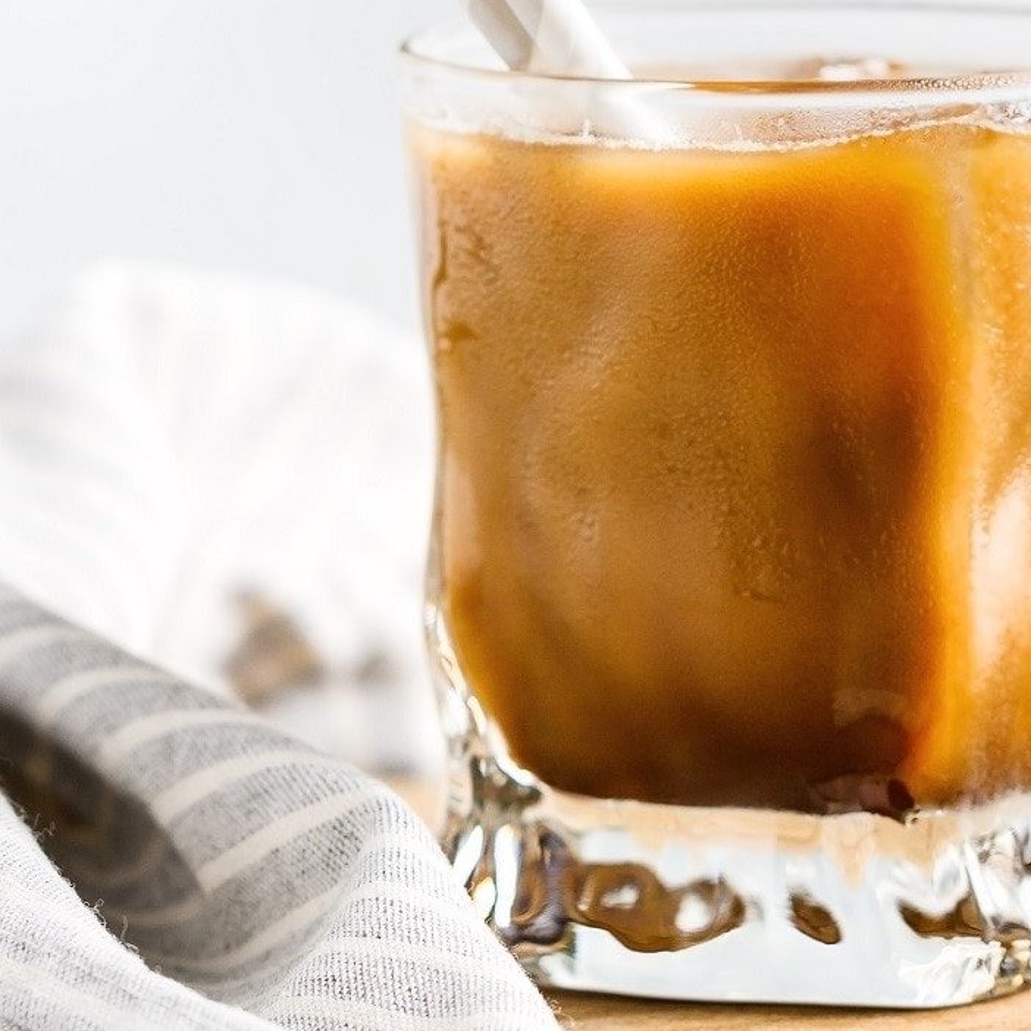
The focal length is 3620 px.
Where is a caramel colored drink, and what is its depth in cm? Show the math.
Location: (804, 510)
Opposite edges: (768, 997), (831, 81)
Size in the image = √((831 − 768)² + (997 − 81)²) = 918 px
Physical size ≈ 9.4 cm
Distance from the camera = focal length × physical size ÷ size in the image = 3620 × 9.4 ÷ 918 = 37.1 cm
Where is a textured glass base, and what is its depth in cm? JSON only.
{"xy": [792, 883], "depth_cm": 37.0}
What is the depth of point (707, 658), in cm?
36.7
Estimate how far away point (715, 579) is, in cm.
36.5
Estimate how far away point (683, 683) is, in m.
0.37
